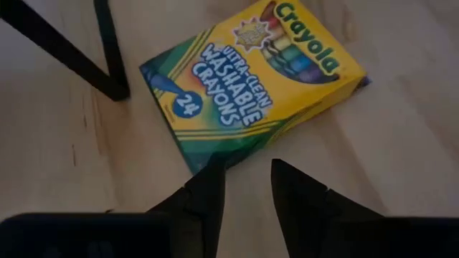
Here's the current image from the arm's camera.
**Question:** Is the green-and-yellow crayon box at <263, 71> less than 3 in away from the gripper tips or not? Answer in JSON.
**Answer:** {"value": true}

